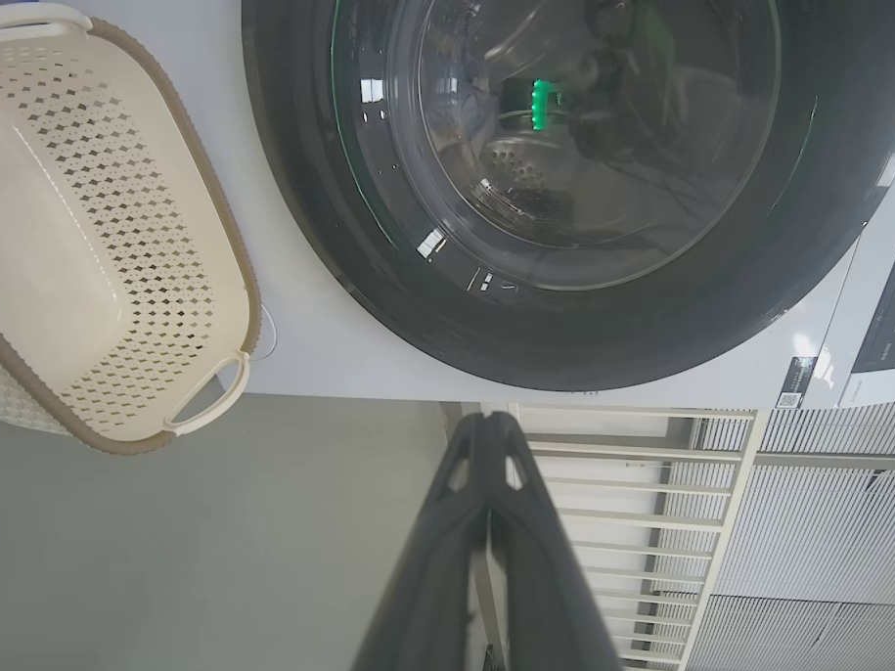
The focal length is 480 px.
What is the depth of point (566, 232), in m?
0.42
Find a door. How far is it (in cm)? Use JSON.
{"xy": [344, 244], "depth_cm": 38.4}
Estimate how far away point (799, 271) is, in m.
0.35
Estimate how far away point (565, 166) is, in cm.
40.6
